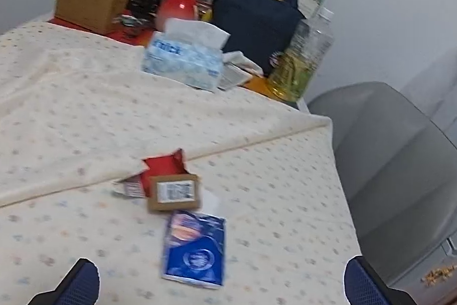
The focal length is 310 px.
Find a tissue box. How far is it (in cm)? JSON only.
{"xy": [193, 236], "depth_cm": 28.6}
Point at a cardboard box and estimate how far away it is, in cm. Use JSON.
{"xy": [85, 3], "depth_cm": 54.6}
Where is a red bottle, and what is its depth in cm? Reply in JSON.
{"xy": [182, 5], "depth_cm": 64.4}
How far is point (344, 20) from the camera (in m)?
0.950
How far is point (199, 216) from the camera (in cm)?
30.7
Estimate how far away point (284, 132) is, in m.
0.540
